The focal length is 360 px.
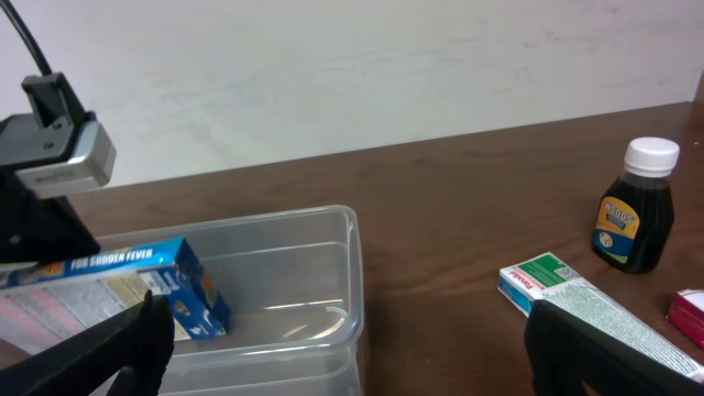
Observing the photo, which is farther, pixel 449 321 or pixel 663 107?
pixel 663 107

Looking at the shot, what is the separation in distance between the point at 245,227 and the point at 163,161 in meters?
0.40

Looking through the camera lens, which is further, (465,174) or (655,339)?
(465,174)

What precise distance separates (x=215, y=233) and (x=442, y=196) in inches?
11.10

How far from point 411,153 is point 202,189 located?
0.34 m

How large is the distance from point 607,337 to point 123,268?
28.4cm

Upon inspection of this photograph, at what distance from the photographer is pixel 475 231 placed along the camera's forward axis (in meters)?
0.39

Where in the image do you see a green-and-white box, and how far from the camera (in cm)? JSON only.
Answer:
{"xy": [572, 298], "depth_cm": 26.9}

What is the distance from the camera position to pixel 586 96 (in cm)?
55.1

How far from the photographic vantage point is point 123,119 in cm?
56.4

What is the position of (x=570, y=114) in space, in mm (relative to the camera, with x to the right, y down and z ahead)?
(354, -131, 566)

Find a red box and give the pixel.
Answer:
[690, 314]

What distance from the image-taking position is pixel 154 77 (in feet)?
1.74

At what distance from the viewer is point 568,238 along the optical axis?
1.162 ft

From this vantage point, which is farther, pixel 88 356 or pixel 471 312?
pixel 471 312

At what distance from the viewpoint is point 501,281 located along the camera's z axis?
12.21 inches

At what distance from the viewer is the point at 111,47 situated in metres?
0.51

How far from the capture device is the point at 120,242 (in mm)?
283

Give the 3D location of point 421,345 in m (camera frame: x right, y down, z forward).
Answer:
(0.058, 0.118, 0.281)

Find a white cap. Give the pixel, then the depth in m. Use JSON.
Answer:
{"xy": [652, 156], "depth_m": 0.267}
